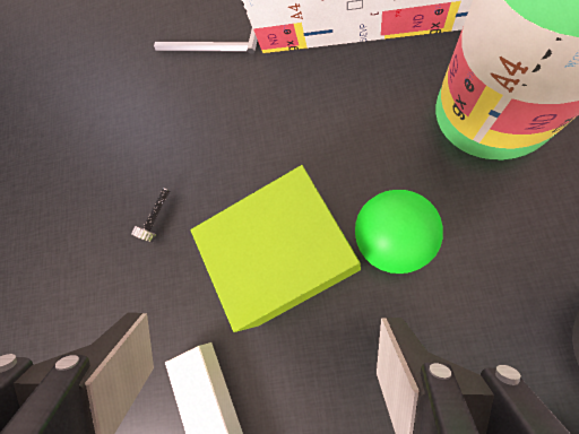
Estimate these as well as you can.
To get the tool pointing straight at the hex key, which way do I go and by how much (centimeters)? 5.6 centimetres left; 12.4 centimetres up
Lining up with the bolt — what's the left/right and up/down move for the gripper (centimeters)? 8.6 centimetres left; 0.6 centimetres up
Which way should the end effector shift to line up with the block @ (x=202, y=392), left or right? left
Quick one: gripper-relative move to the ball, all three components (centimeters)? 5.6 centimetres right; 2.0 centimetres up; 5.4 centimetres forward
In the wrist-mounted camera's frame, is an up or a down shift needed to point at the block @ (x=202, y=392)? down
fingertips to pixel (x=25, y=341) under 10 centimetres? no
Pixel (x=347, y=194) on the left side of the tool? no
The block @ (x=274, y=250) within 3.3 centimetres of the fingers' ends? no
